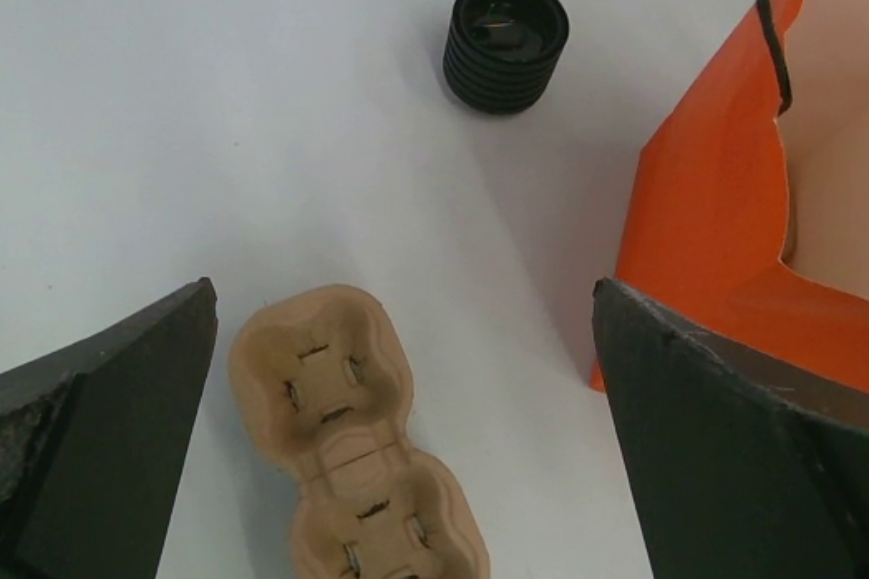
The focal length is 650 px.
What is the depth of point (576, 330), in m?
0.480
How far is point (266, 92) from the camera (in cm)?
54.2
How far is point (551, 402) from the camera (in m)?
0.459
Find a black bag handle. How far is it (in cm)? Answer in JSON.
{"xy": [773, 42], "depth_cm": 28.8}
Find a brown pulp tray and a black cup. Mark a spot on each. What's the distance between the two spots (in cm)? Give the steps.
Brown pulp tray: pixel (387, 536), depth: about 40.0 cm
Black cup: pixel (508, 34), depth: about 51.1 cm
Gap across the image: about 35.5 cm
Depth gap = 51.1 - 40.0 = 11.1 cm
Distance = sqrt(gap across the image^2 + depth gap^2) = sqrt(35.5^2 + 11.1^2) = 37.2 cm
